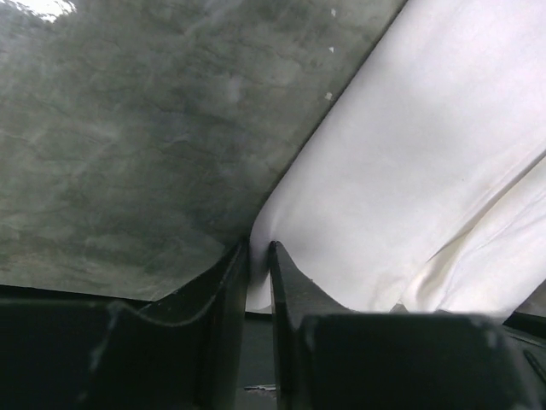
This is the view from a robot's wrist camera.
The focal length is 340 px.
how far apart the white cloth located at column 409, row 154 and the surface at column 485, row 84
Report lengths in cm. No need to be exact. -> 4cm
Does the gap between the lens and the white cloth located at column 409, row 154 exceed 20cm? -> no
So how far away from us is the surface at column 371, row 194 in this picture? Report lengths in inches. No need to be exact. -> 6in
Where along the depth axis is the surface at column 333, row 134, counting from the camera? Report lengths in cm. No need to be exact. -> 13cm
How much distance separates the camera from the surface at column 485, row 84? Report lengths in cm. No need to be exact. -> 13cm
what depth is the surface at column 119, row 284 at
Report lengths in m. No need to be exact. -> 0.14m
